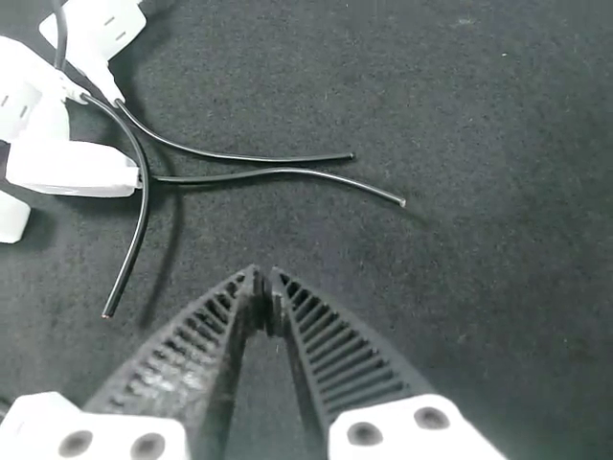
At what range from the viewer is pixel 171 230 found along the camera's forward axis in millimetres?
208

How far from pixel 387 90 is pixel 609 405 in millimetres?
157

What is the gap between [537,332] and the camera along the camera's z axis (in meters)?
0.165

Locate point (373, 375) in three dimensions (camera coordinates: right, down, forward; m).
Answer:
(0.015, 0.032, 0.091)

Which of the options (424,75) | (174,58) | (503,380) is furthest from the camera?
(174,58)

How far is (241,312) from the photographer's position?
109mm

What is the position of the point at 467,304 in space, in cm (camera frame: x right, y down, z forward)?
(6.6, 3.2, 17.3)

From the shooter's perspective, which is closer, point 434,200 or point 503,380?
point 503,380

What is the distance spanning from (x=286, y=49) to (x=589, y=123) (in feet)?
0.484

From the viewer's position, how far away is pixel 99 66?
230 mm

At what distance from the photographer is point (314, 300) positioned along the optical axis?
4.53 inches

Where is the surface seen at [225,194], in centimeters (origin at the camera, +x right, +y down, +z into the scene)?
(-3.6, -1.4, 20.9)

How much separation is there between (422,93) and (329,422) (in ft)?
0.555

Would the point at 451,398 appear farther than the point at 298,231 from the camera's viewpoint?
No

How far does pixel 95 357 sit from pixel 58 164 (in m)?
0.088

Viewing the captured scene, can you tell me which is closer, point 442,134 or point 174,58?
point 442,134

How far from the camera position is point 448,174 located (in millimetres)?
192

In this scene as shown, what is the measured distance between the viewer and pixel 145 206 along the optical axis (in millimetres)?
199

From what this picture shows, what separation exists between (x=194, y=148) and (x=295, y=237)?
73mm

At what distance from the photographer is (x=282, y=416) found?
0.562 ft

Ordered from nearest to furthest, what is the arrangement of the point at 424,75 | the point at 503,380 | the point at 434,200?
the point at 503,380, the point at 434,200, the point at 424,75

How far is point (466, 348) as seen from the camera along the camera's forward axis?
167 millimetres

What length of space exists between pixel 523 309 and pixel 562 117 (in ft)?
0.288
